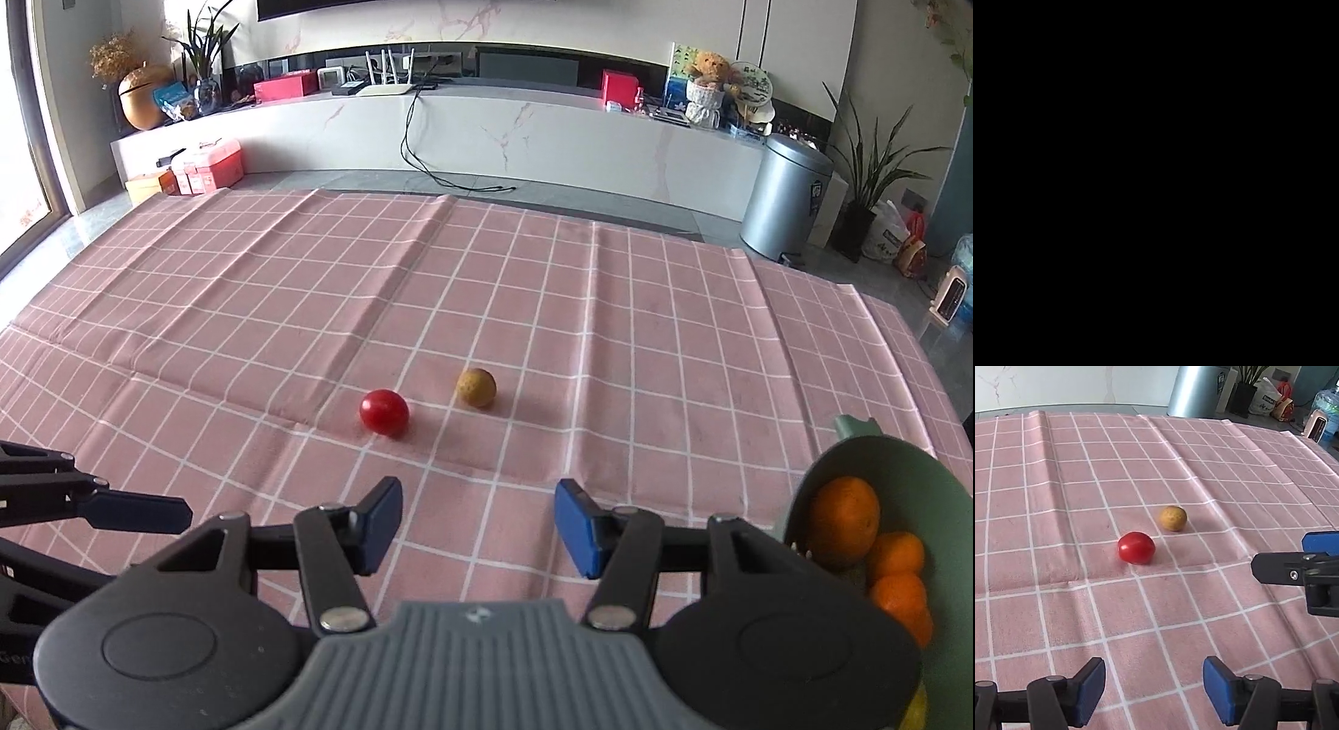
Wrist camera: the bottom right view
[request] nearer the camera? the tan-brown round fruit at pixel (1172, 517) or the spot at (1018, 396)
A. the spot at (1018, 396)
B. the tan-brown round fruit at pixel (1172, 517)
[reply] B.
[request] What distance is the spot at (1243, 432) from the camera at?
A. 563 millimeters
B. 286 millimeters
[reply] A.
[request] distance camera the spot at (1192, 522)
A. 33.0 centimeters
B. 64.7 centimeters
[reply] A.
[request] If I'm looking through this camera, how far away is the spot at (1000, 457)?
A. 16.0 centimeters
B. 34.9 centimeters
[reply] B.
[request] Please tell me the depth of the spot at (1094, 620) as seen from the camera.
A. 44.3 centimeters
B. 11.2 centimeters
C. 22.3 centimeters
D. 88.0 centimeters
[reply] C.
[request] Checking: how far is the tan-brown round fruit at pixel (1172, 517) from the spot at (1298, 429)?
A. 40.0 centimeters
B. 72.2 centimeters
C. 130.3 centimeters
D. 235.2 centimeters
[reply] D.
